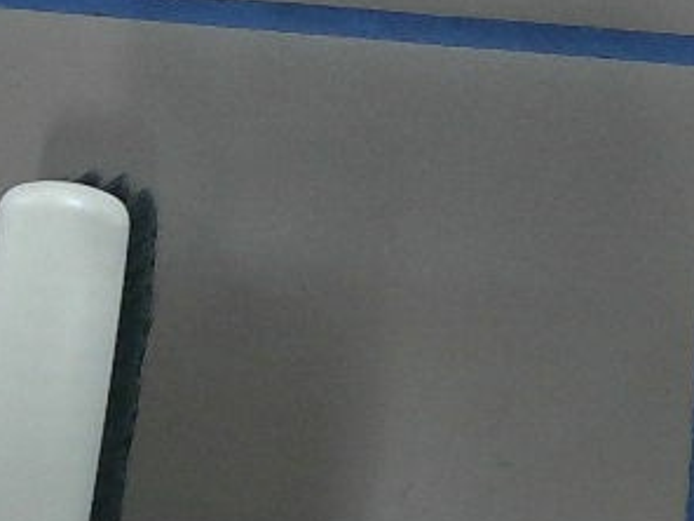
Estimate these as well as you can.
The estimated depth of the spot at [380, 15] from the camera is 359 millimetres.
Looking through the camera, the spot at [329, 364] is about 361 millimetres away.
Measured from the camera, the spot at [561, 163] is 358 millimetres away.
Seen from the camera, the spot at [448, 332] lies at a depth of 360 millimetres.
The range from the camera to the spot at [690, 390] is 358 millimetres.
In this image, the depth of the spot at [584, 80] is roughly 358 millimetres.
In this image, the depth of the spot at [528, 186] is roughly 358 millimetres.
